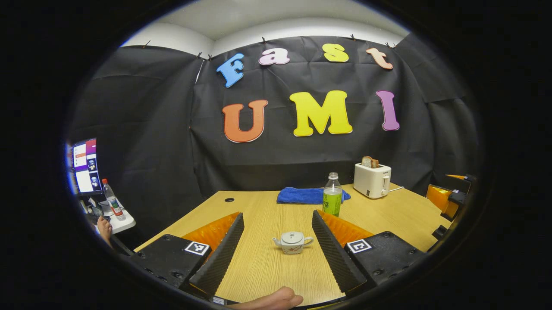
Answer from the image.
Q: Estimate the camera's range to the spot at pixel <259, 246>.
A: It's 30.4 centimeters away.
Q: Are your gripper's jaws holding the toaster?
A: No, the toaster is standing on the table away from my jaws.
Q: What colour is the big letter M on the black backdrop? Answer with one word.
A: Yellow
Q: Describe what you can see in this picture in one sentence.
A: A wide-angle view past my gripper's jaws shows a wooden table with a small teapot, a bottle, a folded cloth and a toaster, in front of a black backdrop with colourful letters, with a person's hand at the bottom edge.
Q: Estimate the distance between the camera and the teapot at <292, 242>.
A: I'd say 24.8 centimeters.
Q: If you measured straight from the teapot at <292, 242> to the blue cloth at <302, 194> with a ruler, what would you get?
A: Around 37.3 centimeters.
